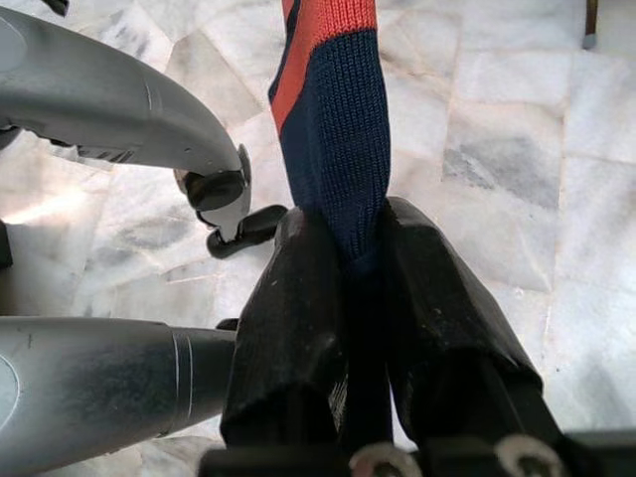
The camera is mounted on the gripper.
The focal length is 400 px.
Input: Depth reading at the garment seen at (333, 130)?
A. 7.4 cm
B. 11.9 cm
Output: A. 7.4 cm
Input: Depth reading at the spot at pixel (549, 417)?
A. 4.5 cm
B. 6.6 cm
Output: B. 6.6 cm
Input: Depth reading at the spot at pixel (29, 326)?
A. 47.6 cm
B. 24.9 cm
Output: B. 24.9 cm
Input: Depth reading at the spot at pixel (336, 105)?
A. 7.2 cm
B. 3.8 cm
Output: A. 7.2 cm
